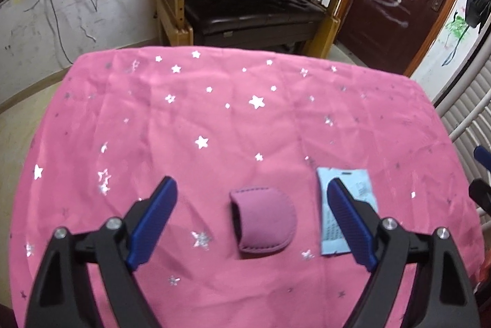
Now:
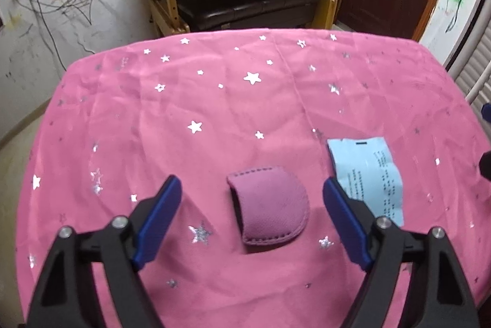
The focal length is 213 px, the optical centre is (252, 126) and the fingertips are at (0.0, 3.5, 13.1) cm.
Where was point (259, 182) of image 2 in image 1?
[256, 199]
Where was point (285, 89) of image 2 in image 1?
[285, 116]
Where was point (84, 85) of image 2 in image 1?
[92, 82]
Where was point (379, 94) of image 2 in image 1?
[368, 129]
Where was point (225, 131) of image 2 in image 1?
[228, 150]
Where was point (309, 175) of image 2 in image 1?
[299, 197]
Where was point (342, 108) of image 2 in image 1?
[333, 140]
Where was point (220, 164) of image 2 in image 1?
[222, 179]
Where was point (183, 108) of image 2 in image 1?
[191, 122]
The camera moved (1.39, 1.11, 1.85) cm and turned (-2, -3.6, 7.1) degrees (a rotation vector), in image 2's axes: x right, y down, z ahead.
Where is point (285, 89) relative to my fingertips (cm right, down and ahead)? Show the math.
Same point in image 1: (285, 116)
Lens distortion: too large to triangulate
Depth by eye ≈ 18.3 cm
Right of the camera = (x − centre x) × depth / focal length = (285 − 252) × 18.3 / 213 = 2.8 cm
Down from the camera = (y − centre y) × depth / focal length = (89 − 126) × 18.3 / 213 = -3.2 cm
From the fingertips = (right, down, depth) − fingertips = (2.8, -3.2, 18.3) − (0.0, 3.5, 13.1) = (2.8, -6.7, 5.2) cm
Between the fingers? no
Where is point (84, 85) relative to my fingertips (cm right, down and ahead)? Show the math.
Same point in image 1: (92, 82)
Lens distortion: too large to triangulate
Depth by eye ≈ 18.2 cm
Right of the camera ≈ -19.1 cm
Down from the camera ≈ -4.6 cm
From the fingertips = (right, down, depth) − fingertips = (-19.1, -4.6, 18.2) − (0.0, 3.5, 13.1) = (-19.1, -8.1, 5.1) cm
Between the fingers? no
